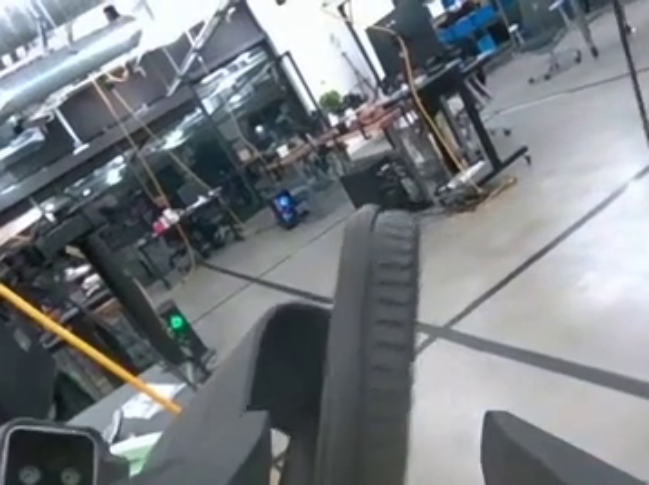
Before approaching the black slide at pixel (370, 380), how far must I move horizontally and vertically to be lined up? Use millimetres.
Go 2mm to the left and 1mm up.
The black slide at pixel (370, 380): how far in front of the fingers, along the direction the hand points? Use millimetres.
About 18mm, forward only.
